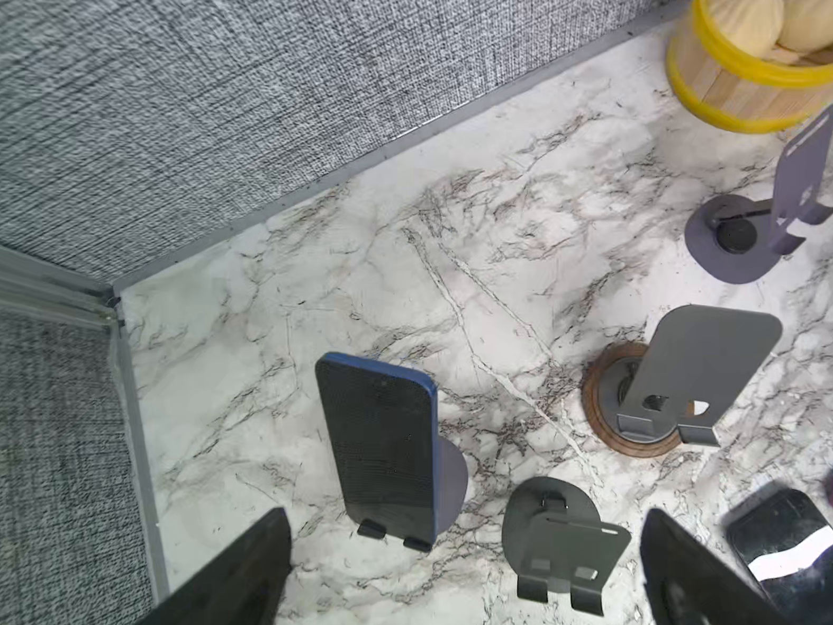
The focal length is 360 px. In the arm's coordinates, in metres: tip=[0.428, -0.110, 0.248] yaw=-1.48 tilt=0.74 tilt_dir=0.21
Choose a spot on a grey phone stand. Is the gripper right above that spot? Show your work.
Grey phone stand: pixel (562, 550)
Going straight down, the gripper lands at: (486, 456)
Offset right in the image ~ 0.049 m
Offset up in the image ~ -0.046 m
Image right, in the arm's axes = (cos(yaw), sin(yaw)) = (cos(-1.48), sin(-1.48)) = (0.091, -0.996)
Image up, in the arm's axes = (-sin(yaw), cos(yaw)) = (0.996, 0.091)
Move = offset right * image right + offset up * image up = 0.049 * (0.091, -0.996) + (-0.046) * (0.996, 0.091) = (-0.041, -0.053) m
Target = tip + move = (0.428, -0.110) + (-0.041, -0.053) = (0.387, -0.163) m
Length of the move = sqrt((-0.041)**2 + (-0.053)**2) = 0.067 m
Lined up (within 0.02 m)? 0.067 >= 0.02, so no
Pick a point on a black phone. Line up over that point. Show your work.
Black phone: pixel (813, 581)
Going straight down, the gripper lands at: (486, 456)
Offset right in the image ~ 0.248 m
Offset up in the image ~ -0.084 m
Image right, in the arm's axes = (cos(yaw), sin(yaw)) = (cos(-1.48), sin(-1.48)) = (0.091, -0.996)
Image up, in the arm's axes = (-sin(yaw), cos(yaw)) = (0.996, 0.091)
Move = offset right * image right + offset up * image up = 0.248 * (0.091, -0.996) + (-0.084) * (0.996, 0.091) = (-0.061, -0.255) m
Target = tip + move = (0.428, -0.110) + (-0.061, -0.255) = (0.367, -0.365) m
Length of the move = sqrt((-0.061)**2 + (-0.255)**2) = 0.262 m
Lined up before moving (within 0.02 m)? 0.262 >= 0.02, so no
